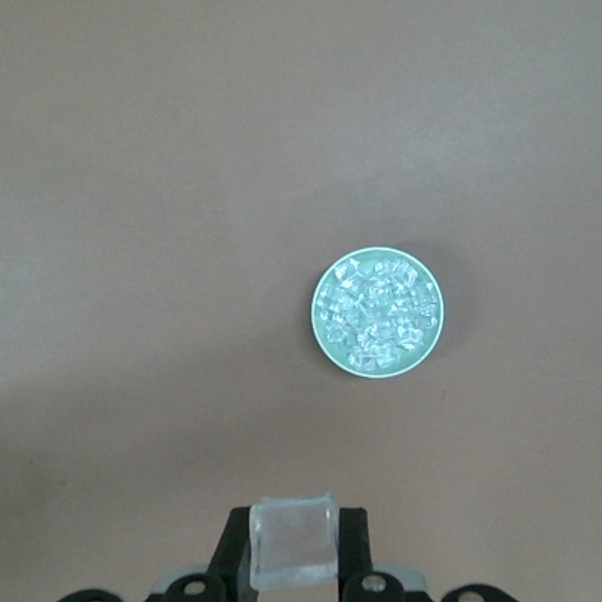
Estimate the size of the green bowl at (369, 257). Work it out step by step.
Real span ≈ 13.5 cm
Edge pixels: (377, 246), (377, 377)
Apparent span = 377 - 246 = 131 px
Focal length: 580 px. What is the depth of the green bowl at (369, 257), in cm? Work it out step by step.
Distance from the camera = focal length * real span / apparent span = 580 * 13.5 / 131 = 59.8 cm
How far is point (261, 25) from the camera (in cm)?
58.7
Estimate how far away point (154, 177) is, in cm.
61.6
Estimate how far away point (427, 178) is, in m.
0.61
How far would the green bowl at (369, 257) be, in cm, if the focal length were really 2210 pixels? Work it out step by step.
Distance from the camera = focal length * real span / apparent span = 2210 * 13.5 / 131 = 227.7 cm
